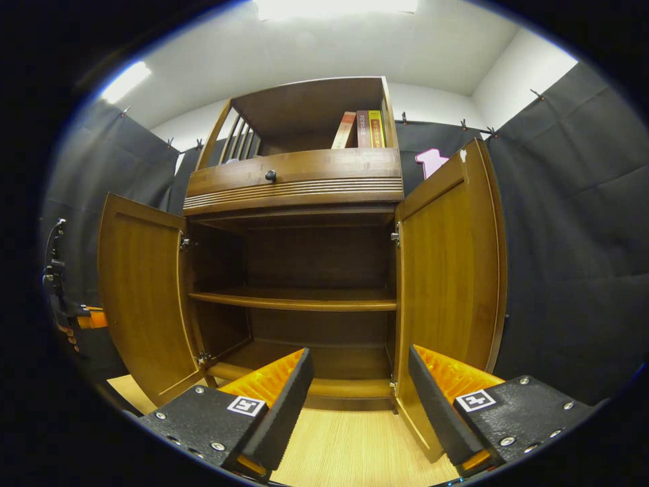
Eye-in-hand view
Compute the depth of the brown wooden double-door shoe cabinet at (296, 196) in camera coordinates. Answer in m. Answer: 0.475 meters
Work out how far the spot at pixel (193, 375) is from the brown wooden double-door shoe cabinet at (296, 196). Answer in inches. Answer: 24.9 inches
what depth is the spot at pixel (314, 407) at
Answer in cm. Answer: 51.4 centimeters
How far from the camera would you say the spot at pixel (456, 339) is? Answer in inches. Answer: 7.0 inches
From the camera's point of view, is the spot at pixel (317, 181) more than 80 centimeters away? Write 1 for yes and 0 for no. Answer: 0
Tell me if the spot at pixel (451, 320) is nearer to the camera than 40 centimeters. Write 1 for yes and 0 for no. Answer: 1
